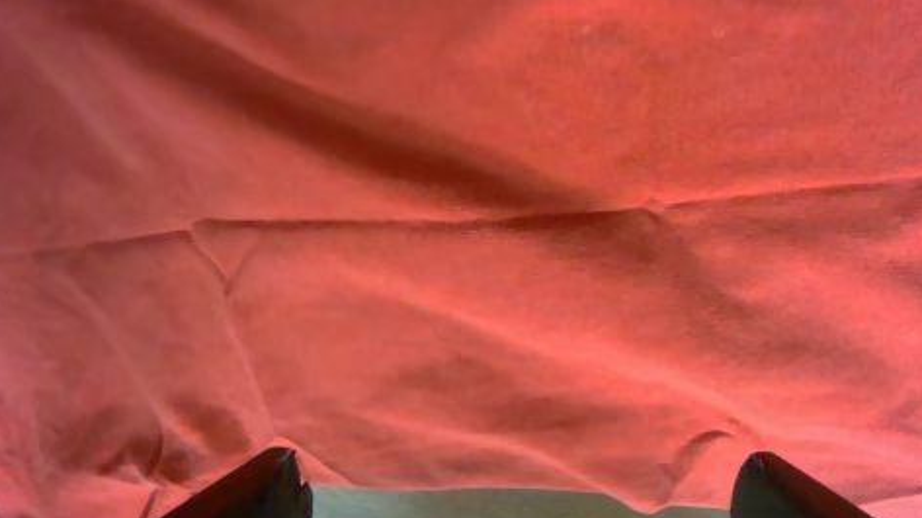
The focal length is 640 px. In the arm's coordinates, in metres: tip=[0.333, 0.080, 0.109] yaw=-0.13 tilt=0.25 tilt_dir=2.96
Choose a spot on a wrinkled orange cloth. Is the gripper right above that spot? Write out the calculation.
Wrinkled orange cloth: at (551, 194)
Where the gripper would land: (613, 216)
Offset right in the picture: about -0.019 m
Offset up in the picture: about 0.007 m
Picture right, in the arm's axes = (cos(yaw), sin(yaw)) = (cos(-0.13), sin(-0.13)) = (0.992, -0.130)
Picture up, in the arm's axes = (-sin(yaw), cos(yaw)) = (0.130, 0.992)
Move = offset right * picture right + offset up * picture up = -0.019 * (0.992, -0.130) + 0.007 * (0.130, 0.992) = (-0.018, 0.009) m
Target = tip + move = (0.333, 0.080) + (-0.018, 0.009) = (0.315, 0.089) m
Distance to move = sqrt((-0.018)^2 + 0.009^2) = 0.02012 m
Lined up (within 0.02 m)? 0.02012 >= 0.02, so no
